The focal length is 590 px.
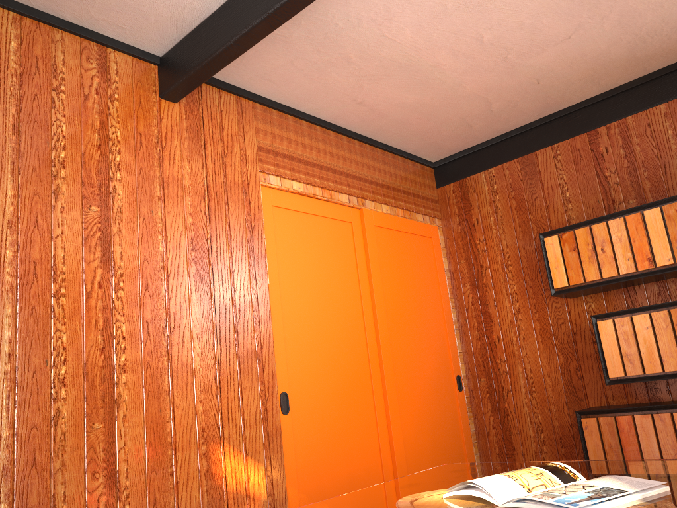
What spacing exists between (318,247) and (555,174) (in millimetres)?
1679

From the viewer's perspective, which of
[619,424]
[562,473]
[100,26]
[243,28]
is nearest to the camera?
[562,473]

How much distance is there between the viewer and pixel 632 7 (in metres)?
2.84

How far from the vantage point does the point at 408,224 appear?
4.09 metres

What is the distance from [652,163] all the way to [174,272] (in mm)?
2795

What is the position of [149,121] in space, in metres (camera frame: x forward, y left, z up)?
(2.68, 0.86, 0.61)

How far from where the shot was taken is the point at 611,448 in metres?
3.17

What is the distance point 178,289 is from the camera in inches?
101

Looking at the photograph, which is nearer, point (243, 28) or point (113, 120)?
point (243, 28)

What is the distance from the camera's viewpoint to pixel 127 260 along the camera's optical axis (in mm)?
2426

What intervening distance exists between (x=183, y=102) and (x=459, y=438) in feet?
8.97

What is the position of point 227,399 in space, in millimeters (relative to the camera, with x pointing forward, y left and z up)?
(2620, 495, -648)

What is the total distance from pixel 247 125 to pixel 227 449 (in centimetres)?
165

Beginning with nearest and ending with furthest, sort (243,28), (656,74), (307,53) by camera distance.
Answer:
(243,28) → (307,53) → (656,74)

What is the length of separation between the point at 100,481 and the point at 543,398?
8.95 ft

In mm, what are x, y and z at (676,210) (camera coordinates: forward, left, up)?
(3071, -1768, 227)

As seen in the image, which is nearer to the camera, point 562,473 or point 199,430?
point 562,473

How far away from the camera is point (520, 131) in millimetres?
4035

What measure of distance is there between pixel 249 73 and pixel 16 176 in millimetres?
1290

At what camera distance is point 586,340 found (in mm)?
3621

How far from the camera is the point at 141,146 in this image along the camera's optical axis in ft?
8.58

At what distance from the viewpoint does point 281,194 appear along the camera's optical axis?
129 inches

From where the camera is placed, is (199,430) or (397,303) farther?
(397,303)
